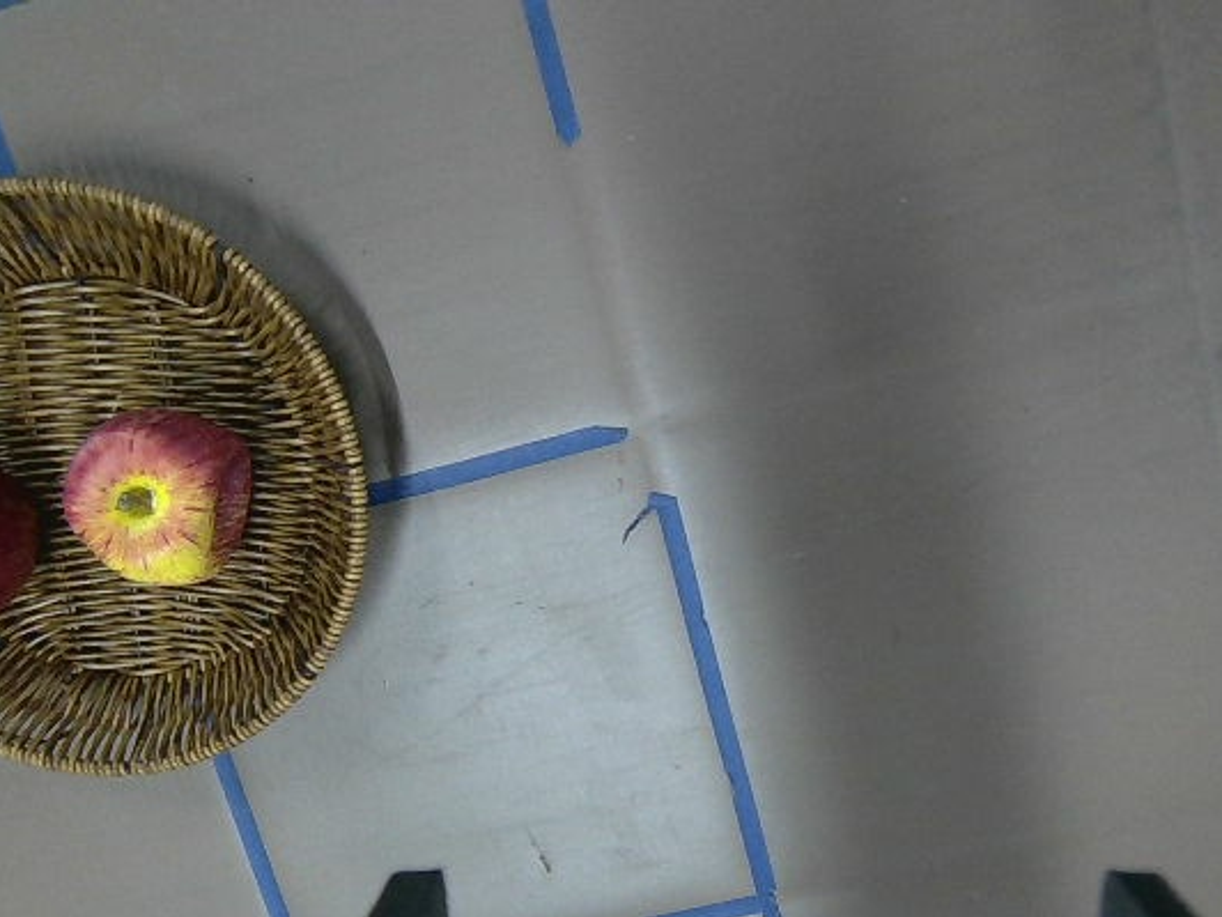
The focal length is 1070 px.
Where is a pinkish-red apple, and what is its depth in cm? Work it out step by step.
Location: (159, 481)
Edges: (157, 410), (157, 582)
Size in the image = 582 - 410 = 172 px
True size ≈ 6.9 cm
Depth = focal length · true size / size in the image = 1070 · 6.9 / 172 = 42.9 cm
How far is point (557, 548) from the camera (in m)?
0.479
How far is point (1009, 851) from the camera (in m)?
0.513
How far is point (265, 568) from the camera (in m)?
0.477
